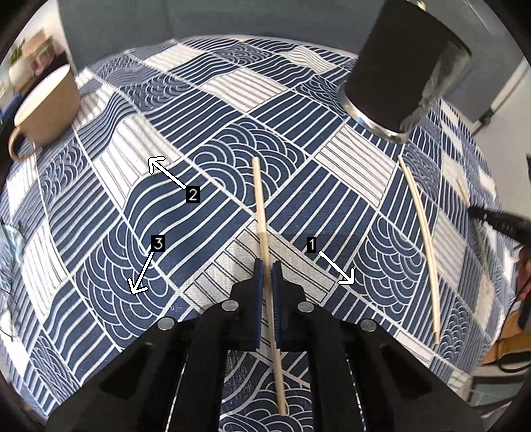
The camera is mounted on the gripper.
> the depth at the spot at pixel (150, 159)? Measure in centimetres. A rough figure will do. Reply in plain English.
Depth: 15 cm.
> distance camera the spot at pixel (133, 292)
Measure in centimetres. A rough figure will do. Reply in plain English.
Depth: 11 cm.
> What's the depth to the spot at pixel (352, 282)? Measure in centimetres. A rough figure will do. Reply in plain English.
13 cm, roughly.
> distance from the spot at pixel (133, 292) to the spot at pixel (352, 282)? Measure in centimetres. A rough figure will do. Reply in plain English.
They're about 15 cm apart.
